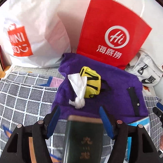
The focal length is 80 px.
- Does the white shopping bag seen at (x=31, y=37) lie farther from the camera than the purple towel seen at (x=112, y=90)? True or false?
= False.
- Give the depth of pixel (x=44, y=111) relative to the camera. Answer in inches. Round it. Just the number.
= 7
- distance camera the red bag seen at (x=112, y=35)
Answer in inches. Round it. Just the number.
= 8
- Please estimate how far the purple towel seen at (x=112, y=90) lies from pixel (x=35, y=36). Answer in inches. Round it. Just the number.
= 12
